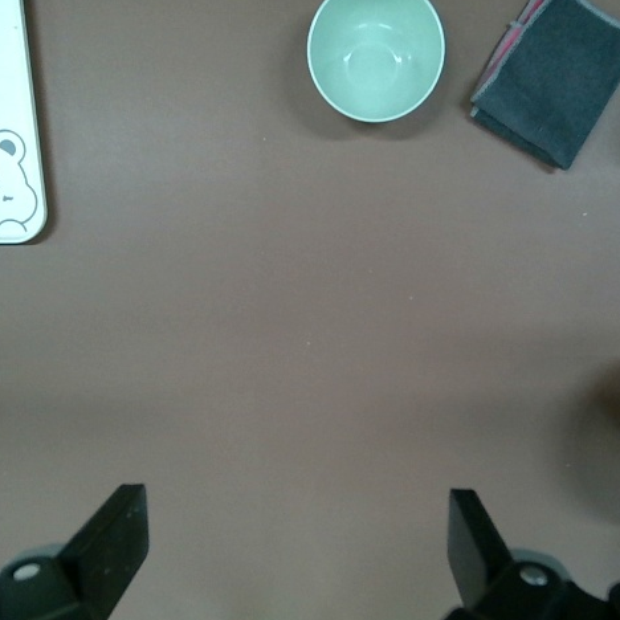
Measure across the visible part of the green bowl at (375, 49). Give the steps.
True span ≈ 11.9 cm
Edges: (308, 57), (443, 57)
Span in pixels = 443 − 308 = 135 px
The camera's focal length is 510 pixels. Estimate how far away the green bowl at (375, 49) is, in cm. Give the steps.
Depth = focal length × true span ÷ span in pixels = 510 × 11.9 ÷ 135 = 45.0 cm
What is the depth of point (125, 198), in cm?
51.7
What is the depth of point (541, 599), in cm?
9.7
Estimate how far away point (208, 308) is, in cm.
53.7
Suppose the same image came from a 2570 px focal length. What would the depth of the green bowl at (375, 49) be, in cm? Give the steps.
Depth = focal length × true span ÷ span in pixels = 2570 × 11.9 ÷ 135 = 226.5 cm
